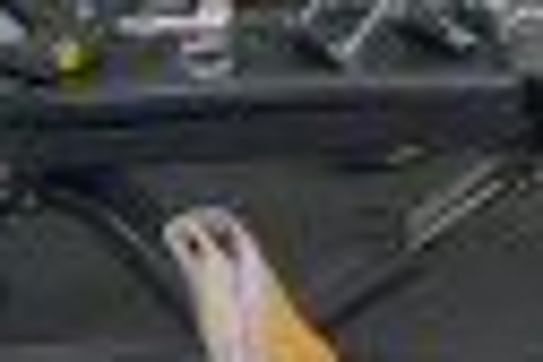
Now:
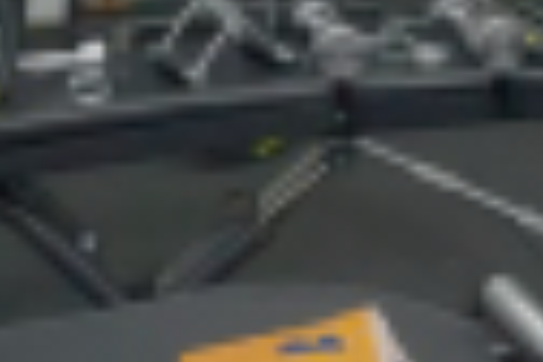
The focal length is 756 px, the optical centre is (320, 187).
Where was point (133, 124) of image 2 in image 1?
[259, 110]
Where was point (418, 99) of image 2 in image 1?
out of view
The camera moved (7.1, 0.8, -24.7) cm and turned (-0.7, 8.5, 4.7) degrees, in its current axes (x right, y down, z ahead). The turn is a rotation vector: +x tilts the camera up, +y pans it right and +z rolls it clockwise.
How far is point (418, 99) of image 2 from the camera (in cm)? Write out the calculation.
Same point in image 1: out of view, so can't triangulate
Depth: about 108.5 cm
